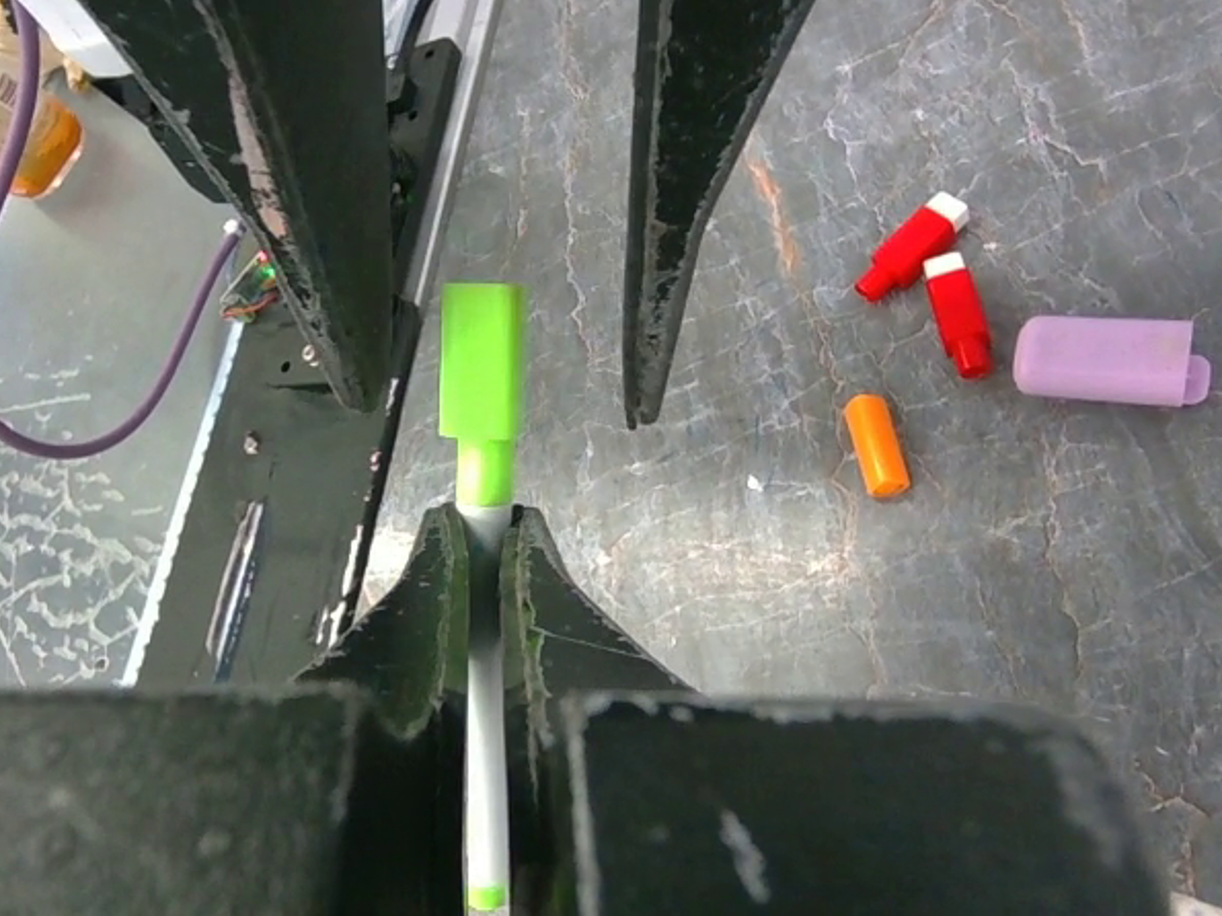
foreground pick, the green pen vs the pink highlighter: The green pen
